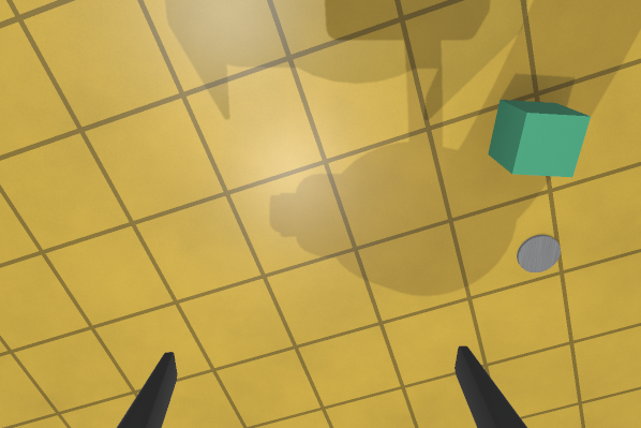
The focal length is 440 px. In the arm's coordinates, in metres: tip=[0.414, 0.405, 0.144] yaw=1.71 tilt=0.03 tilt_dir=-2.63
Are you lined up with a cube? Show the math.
Cube: at (537, 137)
Spot straight below the gripper: (312, 196)
Error right in the picture ~ 0.093 m
Error up in the picture ~ 0.038 m
Picture right, in the arm's axes = (cos(yaw), sin(yaw)) = (cos(1.71), sin(1.71)) = (-0.139, 0.990)
Picture up, in the arm's axes = (-sin(yaw), cos(yaw)) = (-0.990, -0.139)
Move = error right * picture right + error up * picture up = 0.093 * (-0.139, 0.990) + 0.038 * (-0.990, -0.139) = (-0.051, 0.087) m
Target = tip + move = (0.414, 0.405) + (-0.051, 0.087) = (0.363, 0.492) m
Distance to move = sqrt((-0.051)**2 + 0.087**2) = 0.101 m
Lined up (within 0.02 m)? 0.101 >= 0.02, so no
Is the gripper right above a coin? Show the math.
Coin: at (538, 253)
Spot straight below the gripper: (312, 196)
Error right in the picture ~ 0.120 m
Error up in the picture ~ -0.033 m
Picture right, in the arm's axes = (cos(yaw), sin(yaw)) = (cos(1.71), sin(1.71)) = (-0.139, 0.990)
Picture up, in the arm's axes = (-sin(yaw), cos(yaw)) = (-0.990, -0.139)
Move = error right * picture right + error up * picture up = 0.120 * (-0.139, 0.990) + (-0.033) * (-0.990, -0.139) = (0.016, 0.123) m
Target = tip + move = (0.414, 0.405) + (0.016, 0.123) = (0.430, 0.528) m
Distance to move = sqrt(0.016**2 + 0.123**2) = 0.124 m
Lined up (within 0.02 m)? 0.124 >= 0.02, so no
